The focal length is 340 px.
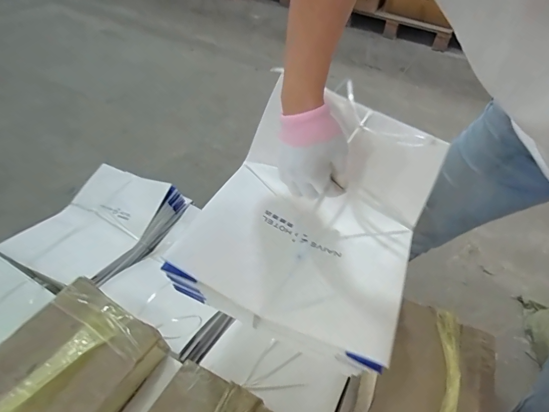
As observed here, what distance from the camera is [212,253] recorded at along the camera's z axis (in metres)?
0.392

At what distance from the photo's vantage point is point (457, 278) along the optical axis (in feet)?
3.615

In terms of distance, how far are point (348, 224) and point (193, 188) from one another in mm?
1031

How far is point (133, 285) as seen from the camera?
83.4cm

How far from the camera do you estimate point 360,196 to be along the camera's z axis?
468 millimetres

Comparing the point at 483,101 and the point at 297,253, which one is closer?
the point at 297,253

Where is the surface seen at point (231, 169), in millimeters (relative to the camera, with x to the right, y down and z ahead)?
(-181, -160, 1524)

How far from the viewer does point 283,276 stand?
0.393 m

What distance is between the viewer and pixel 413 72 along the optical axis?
2.234 metres

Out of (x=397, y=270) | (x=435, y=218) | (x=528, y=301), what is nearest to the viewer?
(x=397, y=270)

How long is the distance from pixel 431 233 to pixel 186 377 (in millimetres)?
476

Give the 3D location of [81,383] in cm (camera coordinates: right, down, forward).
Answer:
(-25.3, 23.6, 48.3)

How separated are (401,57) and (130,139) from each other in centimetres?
182.0

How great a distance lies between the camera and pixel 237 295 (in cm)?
36.9

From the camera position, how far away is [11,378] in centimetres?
49.2

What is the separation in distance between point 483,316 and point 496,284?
0.450 ft

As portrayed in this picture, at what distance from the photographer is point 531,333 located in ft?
3.056

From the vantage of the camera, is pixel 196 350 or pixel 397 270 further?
pixel 196 350

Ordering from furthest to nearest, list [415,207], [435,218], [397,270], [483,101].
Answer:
[483,101] → [435,218] → [415,207] → [397,270]

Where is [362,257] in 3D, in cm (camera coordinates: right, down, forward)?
(11.1, 6.5, 42.3)

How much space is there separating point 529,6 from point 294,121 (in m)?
0.235

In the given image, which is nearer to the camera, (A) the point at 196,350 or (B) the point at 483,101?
(A) the point at 196,350

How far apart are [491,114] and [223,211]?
1.400 feet
